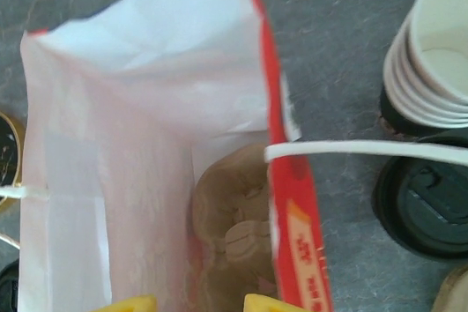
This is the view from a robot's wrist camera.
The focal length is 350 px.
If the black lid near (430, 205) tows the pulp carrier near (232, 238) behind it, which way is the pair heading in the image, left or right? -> right
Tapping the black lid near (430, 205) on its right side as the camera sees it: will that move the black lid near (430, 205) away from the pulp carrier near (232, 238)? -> no
